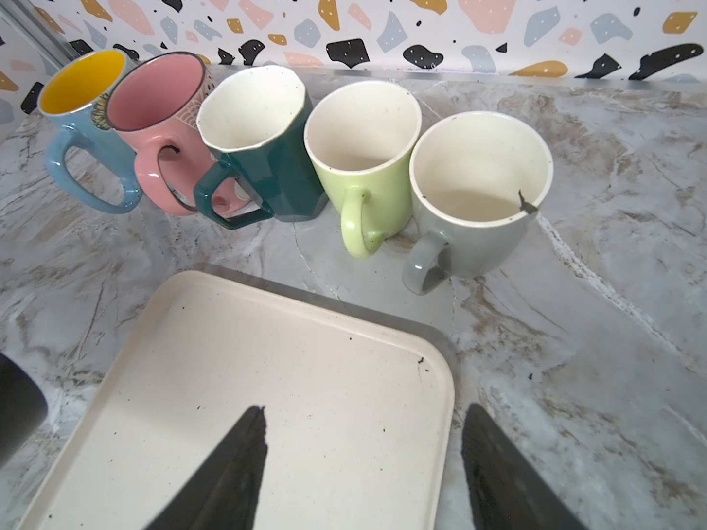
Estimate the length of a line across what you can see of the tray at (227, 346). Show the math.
True size ≈ 28.2 cm
Edges: (93, 400), (453, 400)
Size in pixels = 453 - 93 = 360 px
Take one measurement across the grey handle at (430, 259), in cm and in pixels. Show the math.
True size ≈ 3.5 cm
Edges: (405, 286), (448, 242)
Size in pixels = √((448 - 405)² + (286 - 242)²) = 62 px
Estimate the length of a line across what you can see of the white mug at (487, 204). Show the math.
True size ≈ 6.6 cm
Edges: (412, 200), (537, 207)
Size in pixels = √((537 - 412)² + (207 - 200)²) = 125 px
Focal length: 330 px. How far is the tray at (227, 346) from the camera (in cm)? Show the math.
Depth = focal length · true size / size in pixels = 330 · 28.2 / 360 = 25.9 cm
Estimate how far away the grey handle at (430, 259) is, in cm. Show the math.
Depth = focal length · true size / size in pixels = 330 · 3.5 / 62 = 18.6 cm
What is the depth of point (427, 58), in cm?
41.1
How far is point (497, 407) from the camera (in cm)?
22.3
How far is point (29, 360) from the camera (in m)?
0.305
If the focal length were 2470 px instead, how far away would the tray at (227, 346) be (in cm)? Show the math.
Depth = focal length · true size / size in pixels = 2470 · 28.2 / 360 = 193.5 cm
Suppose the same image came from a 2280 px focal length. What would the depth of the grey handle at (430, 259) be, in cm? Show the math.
Depth = focal length · true size / size in pixels = 2280 · 3.5 / 62 = 128.7 cm
